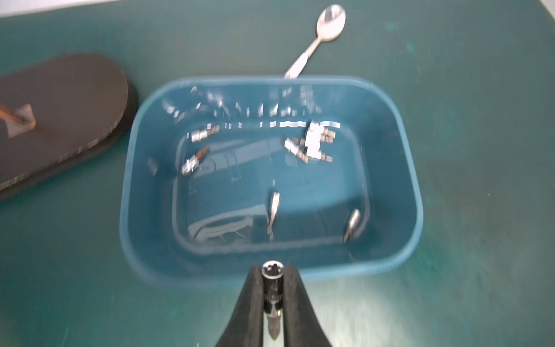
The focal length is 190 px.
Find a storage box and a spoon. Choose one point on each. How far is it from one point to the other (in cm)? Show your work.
Storage box: at (393, 157), depth ~ 18.2 cm
Spoon: at (329, 21), depth ~ 26.7 cm
Difference across the image ~ 18.4 cm
Depth difference = 26.7 - 18.2 = 8.5 cm
Distance = sqrt(difference across the image**2 + depth difference**2) = sqrt(18.4**2 + 8.5**2) = 20.3 cm
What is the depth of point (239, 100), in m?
0.199
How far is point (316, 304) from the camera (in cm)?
19.6
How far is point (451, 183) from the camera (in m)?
0.236
